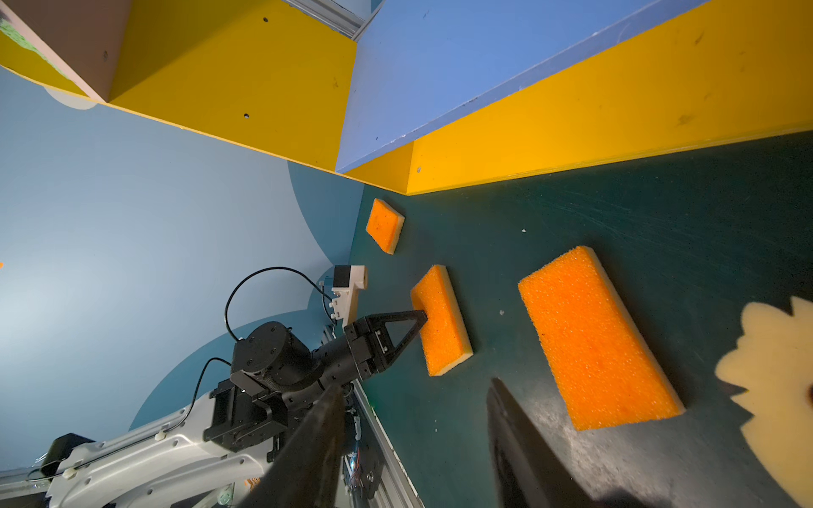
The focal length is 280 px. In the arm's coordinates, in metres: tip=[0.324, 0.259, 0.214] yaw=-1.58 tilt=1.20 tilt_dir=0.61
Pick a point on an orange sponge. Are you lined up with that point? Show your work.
Orange sponge: at (614, 385)
Going straight down, the gripper lands at: (636, 375)
Offset right in the image ≈ -0.015 m
Offset up in the image ≈ -0.006 m
Image right, in the arm's axes = (cos(yaw), sin(yaw)) = (cos(-1.58), sin(-1.58)) = (-0.009, -1.000)
Image up, in the arm's axes = (-sin(yaw), cos(yaw)) = (1.000, -0.009)
Move = offset right * image right + offset up * image up = -0.015 * (-0.009, -1.000) + (-0.006) * (1.000, -0.009) = (-0.006, 0.015) m
Goal = tip + move = (0.324, 0.259) + (-0.006, 0.015) = (0.318, 0.274) m
Distance to move = sqrt((-0.006)^2 + 0.015^2) = 0.016 m
Lined up (within 0.02 m)? 0.016 < 0.02, so yes
